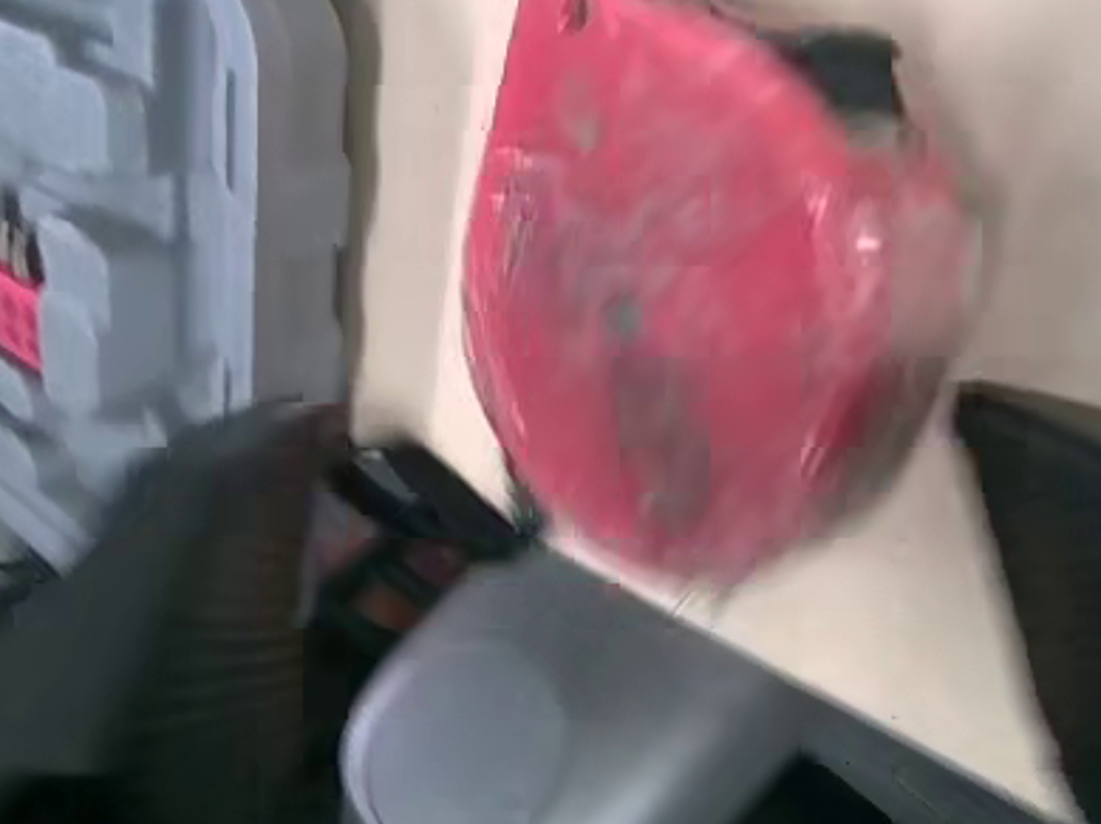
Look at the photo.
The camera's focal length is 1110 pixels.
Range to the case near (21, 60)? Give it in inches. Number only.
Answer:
7.5
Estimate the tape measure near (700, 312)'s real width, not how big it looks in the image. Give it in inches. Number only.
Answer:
2.2
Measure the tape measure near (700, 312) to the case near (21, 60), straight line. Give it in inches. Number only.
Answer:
5.6
